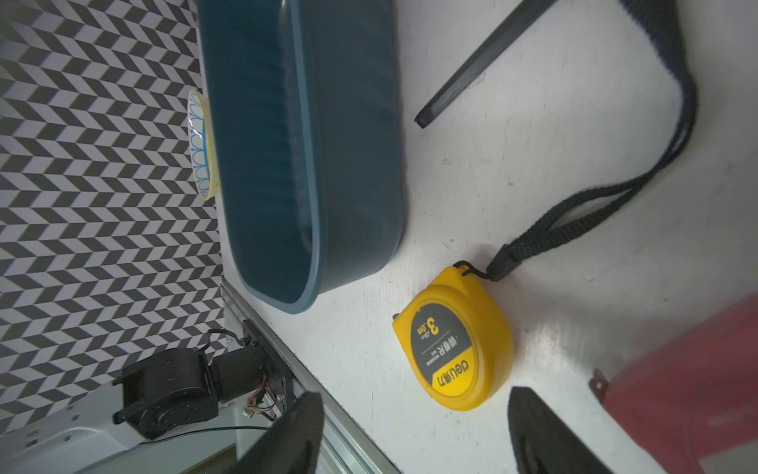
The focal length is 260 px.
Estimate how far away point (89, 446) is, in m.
0.297
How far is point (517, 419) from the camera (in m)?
0.084
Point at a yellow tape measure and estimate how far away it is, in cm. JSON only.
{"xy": [451, 328], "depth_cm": 11.5}
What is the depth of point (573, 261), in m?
0.103
